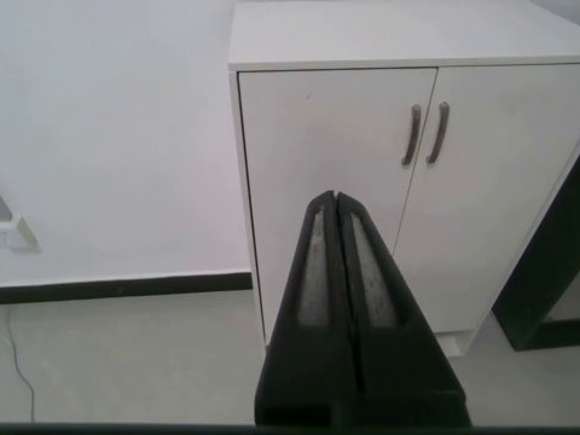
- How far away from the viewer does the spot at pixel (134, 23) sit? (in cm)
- Approximately 67.5cm.
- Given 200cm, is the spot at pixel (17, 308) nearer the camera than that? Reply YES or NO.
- YES.
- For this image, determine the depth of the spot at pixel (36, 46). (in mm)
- About 687mm.
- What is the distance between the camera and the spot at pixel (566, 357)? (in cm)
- Estimated at 101.9cm.
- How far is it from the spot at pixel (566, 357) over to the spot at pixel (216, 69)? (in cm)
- Straight line: 111.9cm.
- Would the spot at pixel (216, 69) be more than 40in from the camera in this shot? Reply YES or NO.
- NO.
